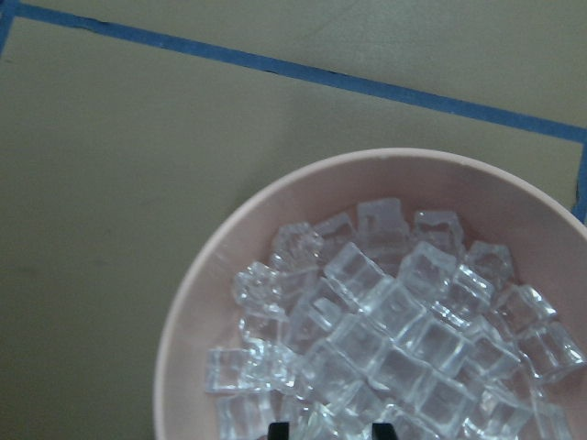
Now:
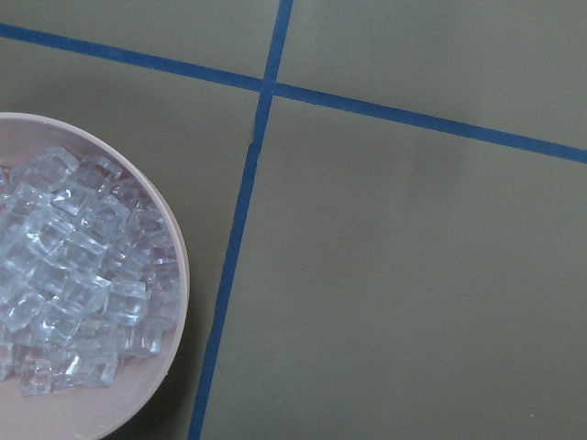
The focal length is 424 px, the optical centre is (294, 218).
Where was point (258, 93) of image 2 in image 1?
[580, 145]
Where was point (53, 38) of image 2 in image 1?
[337, 77]
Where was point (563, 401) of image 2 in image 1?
out of view
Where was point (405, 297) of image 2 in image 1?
out of view
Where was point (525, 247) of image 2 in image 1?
out of view
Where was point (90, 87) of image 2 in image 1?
[378, 133]
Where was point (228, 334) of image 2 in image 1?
out of view
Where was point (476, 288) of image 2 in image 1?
out of view
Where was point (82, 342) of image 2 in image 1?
out of view
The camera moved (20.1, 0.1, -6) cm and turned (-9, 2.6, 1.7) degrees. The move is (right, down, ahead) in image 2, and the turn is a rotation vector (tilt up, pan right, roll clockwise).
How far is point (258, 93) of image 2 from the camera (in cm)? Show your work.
Match in image 1: (580, 145)
Lens distortion: small
Without the rotation = (580, 145) rotated by (9, -2.6, -1.7) degrees = (561, 69)
Shift in x = 561 - 258 = 303 px
Pixels from centre = 561 - 294 = 267 px
Depth = (focal length · move right - pixels from centre · move ahead) / shift = (424 · 20.1 - 267 · (-6)) / 303 = (8522.4 - (-1602)) / 303 = 10124.4 / 303 = 33.4 cm
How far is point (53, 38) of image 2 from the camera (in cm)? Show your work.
Match in image 1: (337, 77)
Lens distortion: small
Without the rotation = (337, 77) rotated by (9, -2.6, -1.7) degrees = (314, -2)
Shift in x = 314 - 53 = 261 px
Pixels from centre = 314 - 294 = 20 px
Depth = (focal length · move right - pixels from centre · move ahead) / shift = (424 · 20.1 - 20 · (-6)) / 261 = (8522.4 - (-120)) / 261 = 8642.4 / 261 = 33.1 cm
